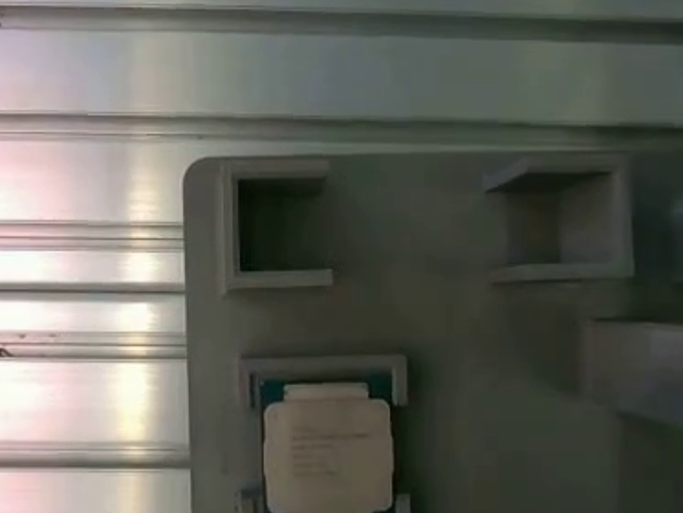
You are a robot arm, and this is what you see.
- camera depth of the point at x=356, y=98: 27 centimetres.
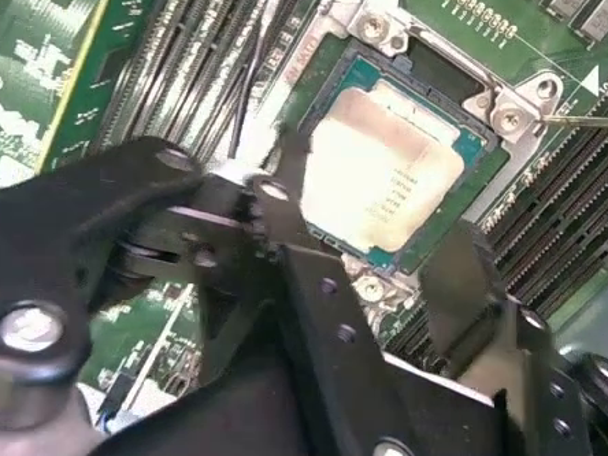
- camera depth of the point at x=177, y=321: 21 centimetres.
